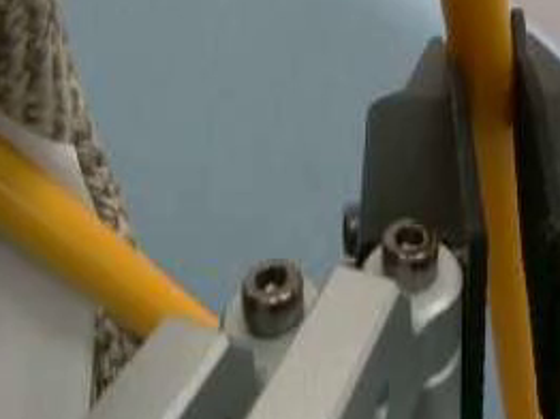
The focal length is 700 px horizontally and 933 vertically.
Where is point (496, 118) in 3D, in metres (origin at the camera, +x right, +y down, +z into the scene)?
(0.040, -0.012, 0.125)

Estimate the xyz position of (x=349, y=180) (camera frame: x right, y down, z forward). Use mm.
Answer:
(50, -15, 493)

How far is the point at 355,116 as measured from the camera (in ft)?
1.602

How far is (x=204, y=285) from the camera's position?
54.2 centimetres

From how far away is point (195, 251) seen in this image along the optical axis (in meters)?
0.543

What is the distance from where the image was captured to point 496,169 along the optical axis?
129 millimetres

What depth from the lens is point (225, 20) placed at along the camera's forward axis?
515 mm

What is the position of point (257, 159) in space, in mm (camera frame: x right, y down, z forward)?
(-14, -28, 517)

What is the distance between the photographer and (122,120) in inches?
21.64

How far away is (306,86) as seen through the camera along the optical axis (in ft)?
1.635

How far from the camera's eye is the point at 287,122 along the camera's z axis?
1.660 ft

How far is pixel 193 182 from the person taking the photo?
0.537 m
